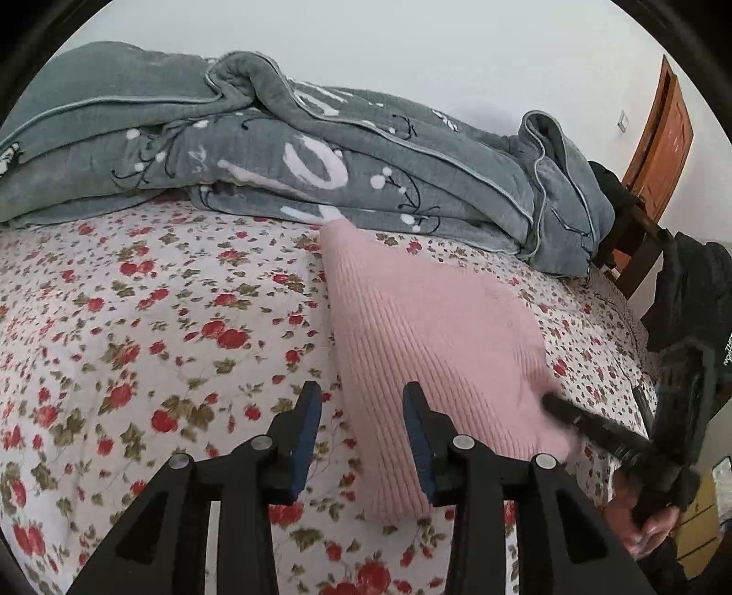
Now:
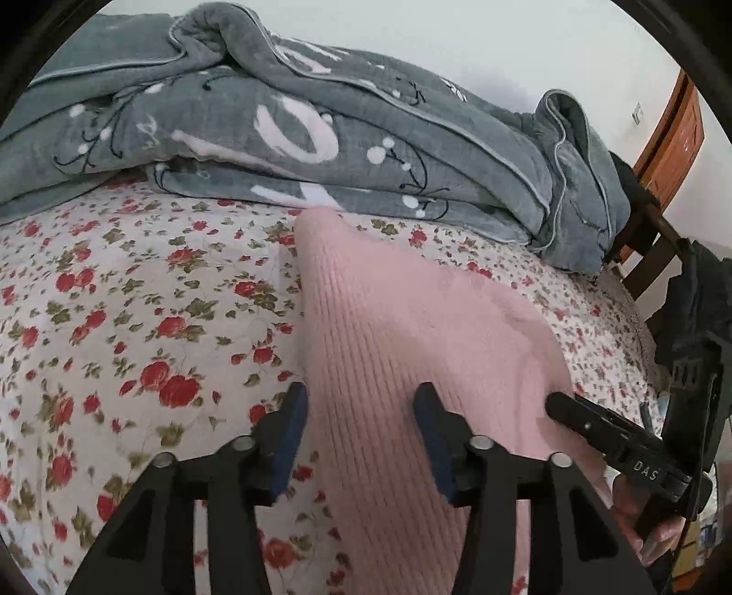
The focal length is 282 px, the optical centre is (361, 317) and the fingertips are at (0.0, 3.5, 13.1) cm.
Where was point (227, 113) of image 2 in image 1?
[262, 148]
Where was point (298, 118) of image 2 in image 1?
[316, 153]
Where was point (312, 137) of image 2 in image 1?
[327, 168]
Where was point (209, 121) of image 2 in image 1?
[248, 153]
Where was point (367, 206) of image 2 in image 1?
[372, 223]
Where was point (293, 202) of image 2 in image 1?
[313, 220]
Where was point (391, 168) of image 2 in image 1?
[390, 191]
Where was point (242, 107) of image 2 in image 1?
[273, 144]
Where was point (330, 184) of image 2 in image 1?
[342, 206]
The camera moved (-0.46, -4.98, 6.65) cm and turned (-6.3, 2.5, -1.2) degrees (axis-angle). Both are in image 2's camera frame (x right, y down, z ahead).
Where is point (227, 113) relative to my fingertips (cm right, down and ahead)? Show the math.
Same point in image 1: (262, 148)
Lens distortion: too large to triangulate
Depth ≈ 18.8 cm
Right of the camera ≈ -12.4 cm
Down from the camera ≈ -19.0 cm
Offset = (right, down, depth) − fingertips = (-12.4, -19.0, 18.8) − (0.0, 3.5, 13.1) = (-12.4, -22.5, 5.7) cm
Would the fingertips close on that exact spot? no
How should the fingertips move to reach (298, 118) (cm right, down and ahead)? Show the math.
Same point in image 1: (316, 153)
Lens distortion: too large to triangulate
Depth ≈ 22.3 cm
Right of the camera ≈ -6.2 cm
Down from the camera ≈ -19.8 cm
Offset = (right, down, depth) − fingertips = (-6.2, -19.8, 22.3) − (0.0, 3.5, 13.1) = (-6.2, -23.3, 9.2) cm
Would the fingertips close on that exact spot? no
